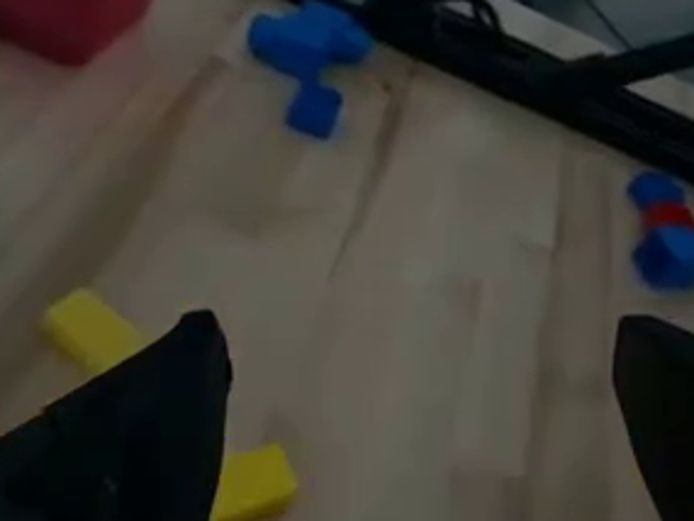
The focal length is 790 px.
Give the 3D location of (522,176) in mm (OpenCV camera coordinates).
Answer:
(133, -64, 594)

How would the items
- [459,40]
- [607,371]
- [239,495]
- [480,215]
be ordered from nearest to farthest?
[239,495] < [607,371] < [480,215] < [459,40]

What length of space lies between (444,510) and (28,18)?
1.246ft

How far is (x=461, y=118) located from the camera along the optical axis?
0.62 m

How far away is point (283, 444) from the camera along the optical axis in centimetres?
38.5

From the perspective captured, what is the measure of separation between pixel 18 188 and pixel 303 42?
230mm

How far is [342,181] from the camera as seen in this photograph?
524 millimetres

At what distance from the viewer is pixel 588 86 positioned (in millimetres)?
645

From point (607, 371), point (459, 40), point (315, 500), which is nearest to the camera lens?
point (315, 500)

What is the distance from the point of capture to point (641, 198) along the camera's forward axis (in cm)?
61.5

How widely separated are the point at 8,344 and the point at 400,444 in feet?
0.64

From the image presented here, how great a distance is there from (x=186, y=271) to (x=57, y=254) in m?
0.07

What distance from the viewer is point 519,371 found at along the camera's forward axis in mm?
466

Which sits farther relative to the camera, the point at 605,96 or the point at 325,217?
the point at 605,96

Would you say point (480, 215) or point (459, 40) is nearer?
point (480, 215)

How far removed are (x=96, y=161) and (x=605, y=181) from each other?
393 mm

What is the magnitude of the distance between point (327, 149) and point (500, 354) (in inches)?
7.18

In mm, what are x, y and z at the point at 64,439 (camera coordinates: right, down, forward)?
(-24, 15, 69)

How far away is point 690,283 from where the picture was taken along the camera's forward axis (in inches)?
22.30

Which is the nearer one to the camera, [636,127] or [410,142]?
[410,142]

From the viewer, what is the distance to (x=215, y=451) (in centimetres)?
10.0

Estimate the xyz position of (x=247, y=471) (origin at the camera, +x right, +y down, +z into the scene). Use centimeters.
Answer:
(-4.4, 9.2, 35.2)

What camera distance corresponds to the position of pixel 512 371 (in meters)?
0.46
